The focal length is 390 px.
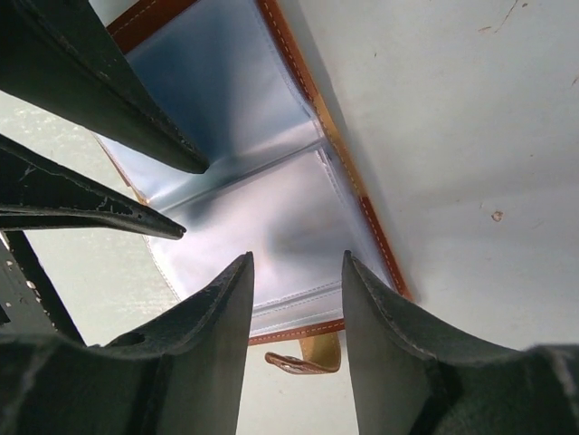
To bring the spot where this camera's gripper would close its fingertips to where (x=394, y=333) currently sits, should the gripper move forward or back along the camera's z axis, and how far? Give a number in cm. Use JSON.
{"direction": "back", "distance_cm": 7.3}

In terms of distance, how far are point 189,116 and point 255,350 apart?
0.128 metres

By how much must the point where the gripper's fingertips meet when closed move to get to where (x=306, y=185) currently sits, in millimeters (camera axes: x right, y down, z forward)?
(4, -30, 4)

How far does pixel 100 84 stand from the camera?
0.370 ft

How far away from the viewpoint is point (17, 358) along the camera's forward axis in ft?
0.106

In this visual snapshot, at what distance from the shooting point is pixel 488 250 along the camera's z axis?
0.495ft

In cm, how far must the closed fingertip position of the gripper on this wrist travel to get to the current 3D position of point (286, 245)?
1.4

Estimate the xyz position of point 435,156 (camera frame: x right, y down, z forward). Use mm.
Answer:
(54, -23, 142)

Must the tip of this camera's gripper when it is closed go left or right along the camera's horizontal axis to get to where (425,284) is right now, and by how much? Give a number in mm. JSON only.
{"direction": "right", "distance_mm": 56}

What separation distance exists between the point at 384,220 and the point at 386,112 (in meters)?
0.043

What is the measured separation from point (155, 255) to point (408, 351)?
0.480ft

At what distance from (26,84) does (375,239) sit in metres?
0.135

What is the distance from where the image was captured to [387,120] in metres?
0.142

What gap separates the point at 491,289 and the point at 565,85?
81 millimetres

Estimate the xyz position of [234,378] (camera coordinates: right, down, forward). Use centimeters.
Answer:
(-1.4, 4.2, 10.2)

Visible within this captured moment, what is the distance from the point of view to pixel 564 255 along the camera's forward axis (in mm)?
143

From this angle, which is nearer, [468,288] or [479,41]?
[479,41]

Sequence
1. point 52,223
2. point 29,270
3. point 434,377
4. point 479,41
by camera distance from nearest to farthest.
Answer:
1. point 434,377
2. point 479,41
3. point 52,223
4. point 29,270

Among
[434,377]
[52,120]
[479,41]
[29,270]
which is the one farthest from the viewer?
[29,270]

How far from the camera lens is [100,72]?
112 mm

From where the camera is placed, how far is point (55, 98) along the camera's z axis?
12.9cm

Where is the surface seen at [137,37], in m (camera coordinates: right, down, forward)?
(-0.059, -0.070, 0.152)

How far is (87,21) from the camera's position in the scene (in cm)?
10.7

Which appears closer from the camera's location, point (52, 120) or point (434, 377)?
point (434, 377)

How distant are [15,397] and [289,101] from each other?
133mm

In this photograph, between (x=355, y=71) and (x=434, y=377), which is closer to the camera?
(x=434, y=377)

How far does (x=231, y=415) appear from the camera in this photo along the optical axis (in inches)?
3.81
